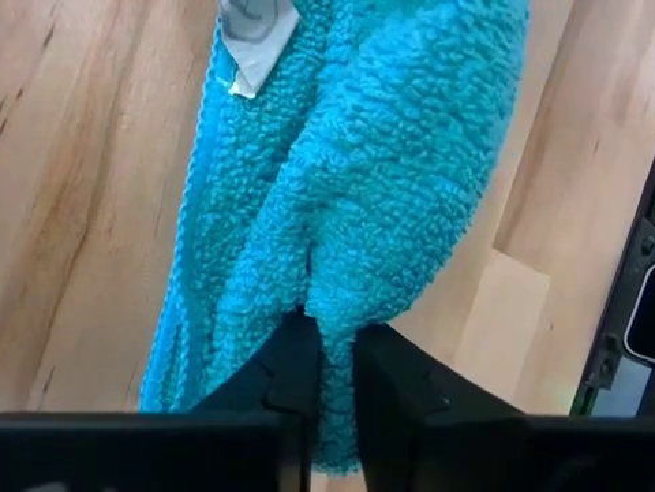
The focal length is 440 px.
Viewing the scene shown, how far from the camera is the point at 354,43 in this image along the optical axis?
4.11 inches

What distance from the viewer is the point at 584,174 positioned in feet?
0.572

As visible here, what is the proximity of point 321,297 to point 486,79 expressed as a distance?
59mm

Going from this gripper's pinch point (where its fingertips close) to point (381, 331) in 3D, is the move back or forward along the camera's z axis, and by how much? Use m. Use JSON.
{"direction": "back", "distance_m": 0.021}

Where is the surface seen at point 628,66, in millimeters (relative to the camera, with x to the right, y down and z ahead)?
(115, -69, 176)

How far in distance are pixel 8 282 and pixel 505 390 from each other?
16.5 cm

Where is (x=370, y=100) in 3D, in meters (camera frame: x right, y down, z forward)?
(0.009, -0.032, 0.097)

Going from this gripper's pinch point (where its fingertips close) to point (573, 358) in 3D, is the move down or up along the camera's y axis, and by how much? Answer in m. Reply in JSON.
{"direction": "down", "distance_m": 0.029}

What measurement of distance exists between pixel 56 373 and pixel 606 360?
229 millimetres

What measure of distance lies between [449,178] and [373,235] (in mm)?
21

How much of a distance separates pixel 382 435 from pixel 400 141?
60 mm

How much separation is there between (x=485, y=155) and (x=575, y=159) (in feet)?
0.285

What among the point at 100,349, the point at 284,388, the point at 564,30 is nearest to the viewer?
the point at 284,388

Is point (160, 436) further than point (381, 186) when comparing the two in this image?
No

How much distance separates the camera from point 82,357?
0.086 meters

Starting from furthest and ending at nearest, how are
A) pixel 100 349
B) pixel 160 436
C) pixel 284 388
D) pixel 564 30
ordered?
pixel 564 30, pixel 100 349, pixel 284 388, pixel 160 436

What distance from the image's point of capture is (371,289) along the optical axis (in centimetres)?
9.4

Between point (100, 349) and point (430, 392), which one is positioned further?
point (100, 349)

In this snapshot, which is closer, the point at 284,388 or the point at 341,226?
the point at 284,388

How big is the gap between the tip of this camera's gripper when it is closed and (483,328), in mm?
71

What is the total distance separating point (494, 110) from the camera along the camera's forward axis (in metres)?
0.100

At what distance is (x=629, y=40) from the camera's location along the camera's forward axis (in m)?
0.173

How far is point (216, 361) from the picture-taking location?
10.1cm

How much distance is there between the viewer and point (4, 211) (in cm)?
7.5

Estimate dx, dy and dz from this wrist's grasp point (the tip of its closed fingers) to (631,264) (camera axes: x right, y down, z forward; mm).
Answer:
(137, -12, 101)

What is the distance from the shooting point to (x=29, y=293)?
3.11 inches

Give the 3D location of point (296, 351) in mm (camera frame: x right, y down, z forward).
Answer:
(-5, 18, 77)
